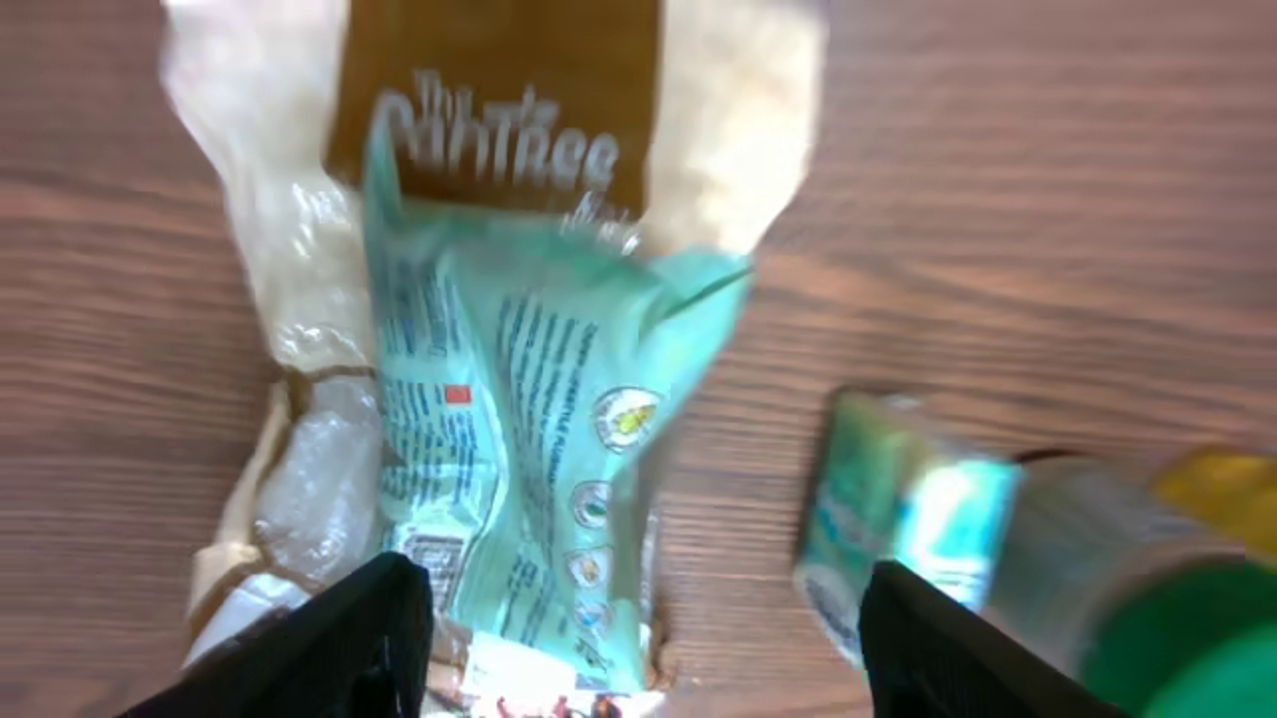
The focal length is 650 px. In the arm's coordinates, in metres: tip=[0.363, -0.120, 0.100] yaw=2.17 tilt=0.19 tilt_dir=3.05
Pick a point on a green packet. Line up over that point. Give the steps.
Green packet: pixel (529, 399)
Where the gripper would land: (618, 497)
Offset right in the picture ≈ -0.016 m
Offset up in the picture ≈ 0.019 m
Picture right, in the arm's axes = (cos(yaw), sin(yaw)) = (cos(2.17), sin(2.17)) = (-0.564, 0.826)
Picture up, in the arm's axes = (-sin(yaw), cos(yaw)) = (-0.826, -0.564)
Move = offset right × picture right + offset up × picture up = -0.016 × (-0.564, 0.826) + 0.019 × (-0.826, -0.564) = (-0.007, -0.024) m
New position = tip + move = (0.363, -0.120) + (-0.007, -0.024) = (0.356, -0.144) m
Length of the move = √((-0.007)² + (-0.024)²) = 0.025 m
Lined up already (within 0.02 m)? 0.025 ≥ 0.02, so no
